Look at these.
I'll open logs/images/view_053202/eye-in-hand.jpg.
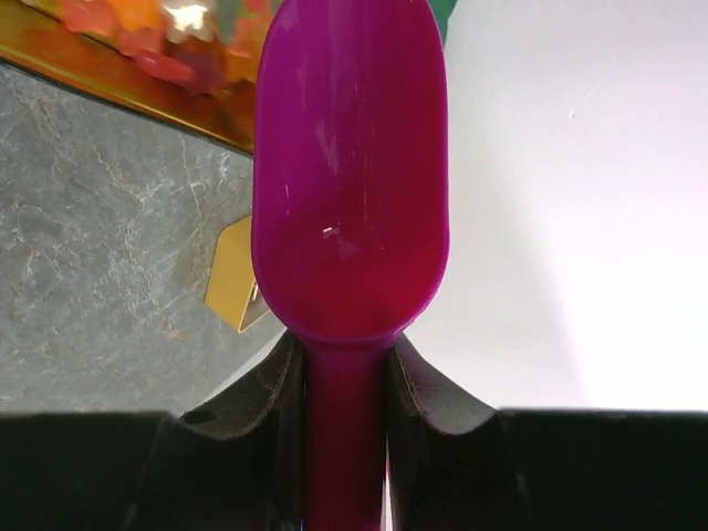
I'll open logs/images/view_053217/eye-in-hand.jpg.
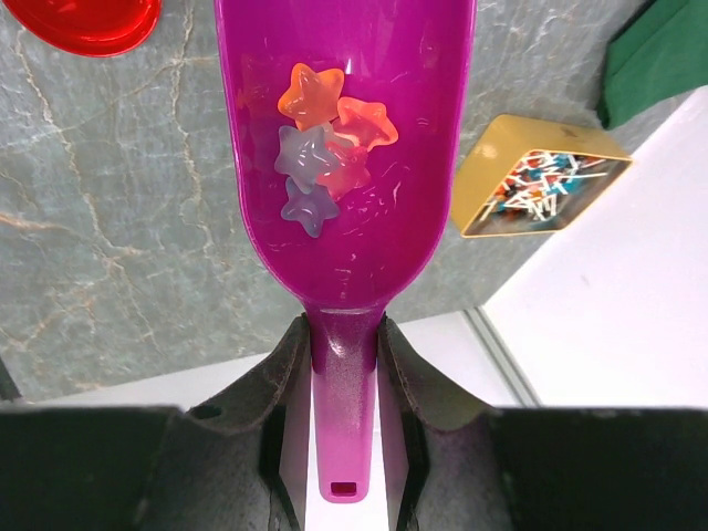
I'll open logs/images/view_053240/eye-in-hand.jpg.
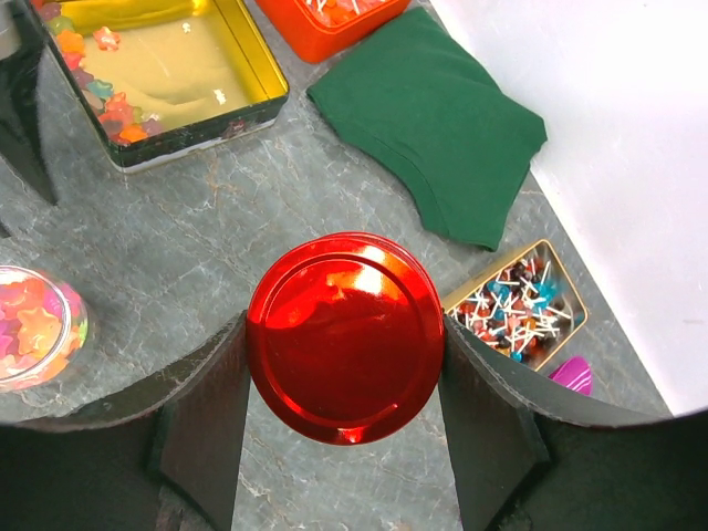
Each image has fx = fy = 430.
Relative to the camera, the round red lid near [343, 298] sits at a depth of 13.3cm.
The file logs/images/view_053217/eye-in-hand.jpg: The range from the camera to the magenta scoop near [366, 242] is 11.7cm.
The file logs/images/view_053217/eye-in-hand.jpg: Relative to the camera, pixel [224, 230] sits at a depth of 37.1cm.
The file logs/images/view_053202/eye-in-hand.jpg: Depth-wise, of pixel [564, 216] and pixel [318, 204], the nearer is pixel [318, 204].
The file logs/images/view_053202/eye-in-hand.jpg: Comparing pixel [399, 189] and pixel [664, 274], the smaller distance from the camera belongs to pixel [399, 189].
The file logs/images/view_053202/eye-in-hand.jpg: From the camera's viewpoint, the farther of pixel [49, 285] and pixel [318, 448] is pixel [49, 285].
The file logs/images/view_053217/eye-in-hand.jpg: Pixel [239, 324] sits 51.1cm from the camera.
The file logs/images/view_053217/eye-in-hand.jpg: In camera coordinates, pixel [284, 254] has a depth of 11.7cm.
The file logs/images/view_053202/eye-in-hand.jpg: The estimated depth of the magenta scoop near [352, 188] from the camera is 10.8cm.
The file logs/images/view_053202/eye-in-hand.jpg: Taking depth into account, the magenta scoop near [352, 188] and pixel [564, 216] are 50.1cm apart.
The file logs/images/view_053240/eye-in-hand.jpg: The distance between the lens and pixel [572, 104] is 53.5cm.
